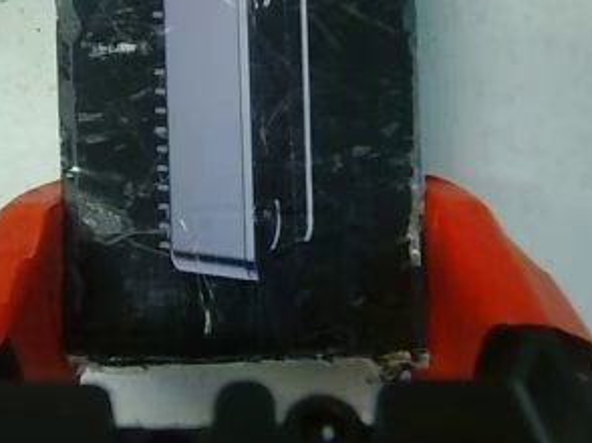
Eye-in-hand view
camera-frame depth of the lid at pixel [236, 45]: 10.3 centimeters.
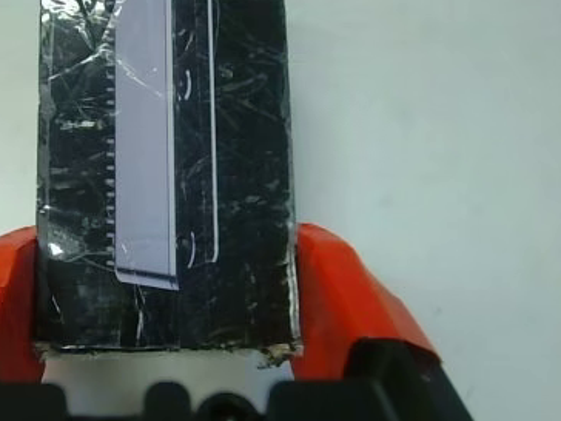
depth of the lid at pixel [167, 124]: 10.9 centimeters.
